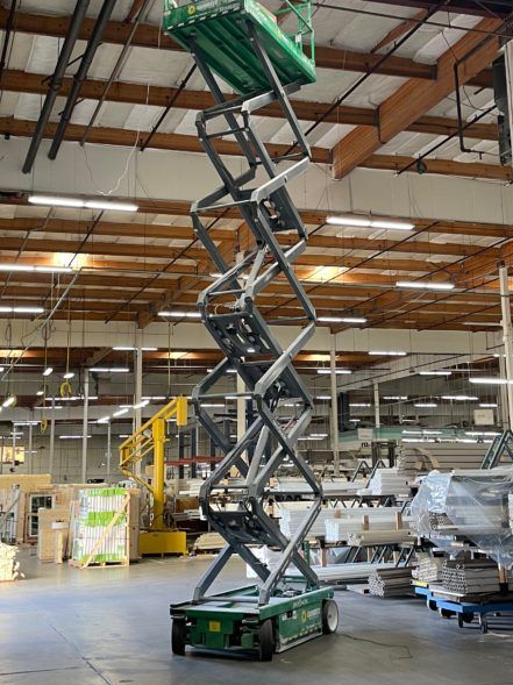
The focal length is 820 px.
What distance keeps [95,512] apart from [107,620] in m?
7.82

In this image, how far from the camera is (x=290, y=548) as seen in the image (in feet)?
28.5

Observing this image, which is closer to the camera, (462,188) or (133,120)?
(133,120)

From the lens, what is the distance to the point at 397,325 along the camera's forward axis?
31.1 m

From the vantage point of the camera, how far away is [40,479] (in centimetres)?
2252

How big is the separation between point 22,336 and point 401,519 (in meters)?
18.8

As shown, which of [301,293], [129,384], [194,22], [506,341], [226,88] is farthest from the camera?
[129,384]

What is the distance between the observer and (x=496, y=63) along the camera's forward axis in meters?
13.0

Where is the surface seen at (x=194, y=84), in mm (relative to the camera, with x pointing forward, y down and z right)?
(13752, -4398, -1048)

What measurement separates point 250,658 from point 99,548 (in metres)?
10.6

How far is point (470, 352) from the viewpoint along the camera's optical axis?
32386 millimetres

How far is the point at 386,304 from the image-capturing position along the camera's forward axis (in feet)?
91.0

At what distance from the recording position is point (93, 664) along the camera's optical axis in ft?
26.5

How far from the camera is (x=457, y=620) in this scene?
10288 mm

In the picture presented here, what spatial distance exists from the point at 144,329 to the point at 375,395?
10675 mm

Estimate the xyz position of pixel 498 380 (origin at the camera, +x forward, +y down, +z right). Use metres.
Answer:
(24.53, 1.12, 7.18)

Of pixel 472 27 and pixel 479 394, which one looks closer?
pixel 472 27

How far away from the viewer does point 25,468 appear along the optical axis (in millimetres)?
40183

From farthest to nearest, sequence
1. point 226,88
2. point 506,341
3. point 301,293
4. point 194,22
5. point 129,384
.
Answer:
point 129,384 → point 506,341 → point 226,88 → point 301,293 → point 194,22

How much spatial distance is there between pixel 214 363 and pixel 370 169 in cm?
1923

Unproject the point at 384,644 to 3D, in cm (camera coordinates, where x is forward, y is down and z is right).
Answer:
(884, 320, 135)

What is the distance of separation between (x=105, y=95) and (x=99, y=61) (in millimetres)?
569
